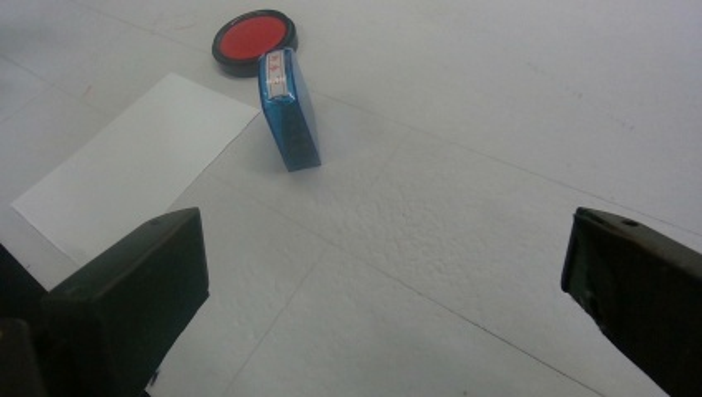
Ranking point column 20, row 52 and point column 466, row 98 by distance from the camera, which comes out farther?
point column 20, row 52
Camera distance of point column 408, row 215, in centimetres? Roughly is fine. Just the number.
20
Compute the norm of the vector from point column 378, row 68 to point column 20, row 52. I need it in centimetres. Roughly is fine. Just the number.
36
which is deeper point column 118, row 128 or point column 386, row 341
point column 118, row 128
